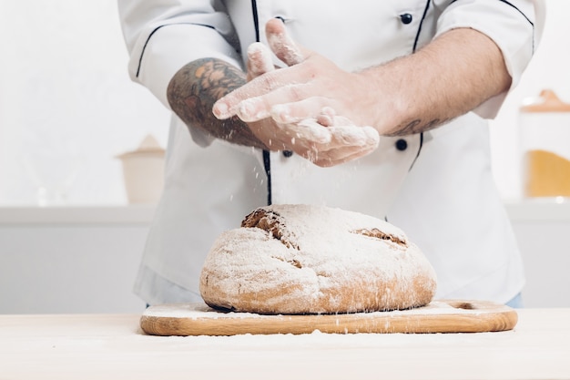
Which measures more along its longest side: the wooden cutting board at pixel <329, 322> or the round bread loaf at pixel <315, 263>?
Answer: wooden cutting board
